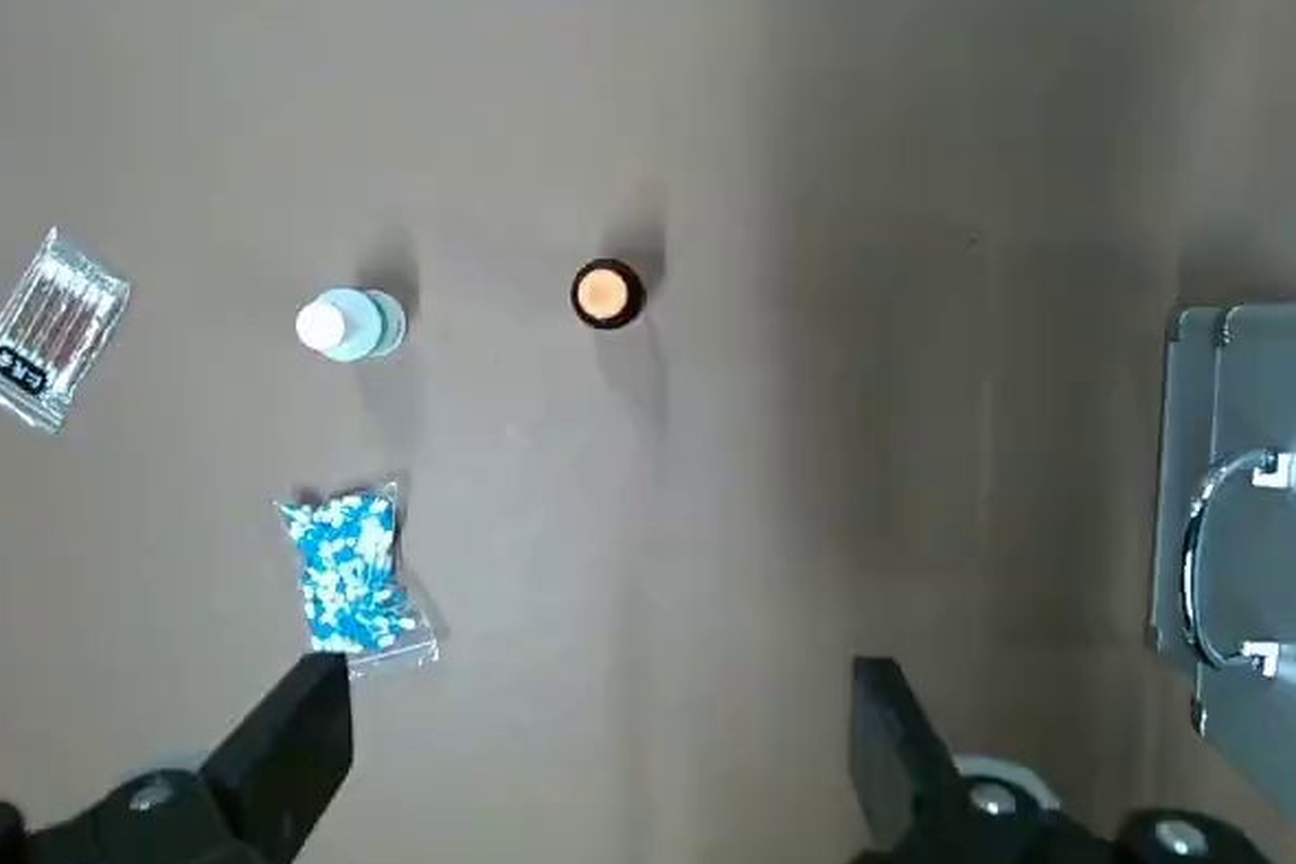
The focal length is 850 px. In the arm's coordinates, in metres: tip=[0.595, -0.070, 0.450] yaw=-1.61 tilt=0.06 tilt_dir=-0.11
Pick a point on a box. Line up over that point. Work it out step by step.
Box: pixel (1262, 514)
Where the gripper would land: (647, 420)
Gap right in the picture: about 0.318 m
Gap up in the picture: about -0.033 m
Picture right, in the arm's axes = (cos(yaw), sin(yaw)) = (cos(-1.61), sin(-1.61)) = (-0.039, -0.999)
Picture up, in the arm's axes = (-sin(yaw), cos(yaw)) = (0.999, -0.039)
Move = gap right * picture right + gap up * picture up = 0.318 * (-0.039, -0.999) + (-0.033) * (0.999, -0.039) = (-0.045, -0.316) m
Goal = tip + move = (0.595, -0.070) + (-0.045, -0.316) = (0.550, -0.386) m
Distance to move = sqrt((-0.045)^2 + (-0.316)^2) = 0.319 m
Already lined up (within 0.02 m)? 0.319 >= 0.02, so no
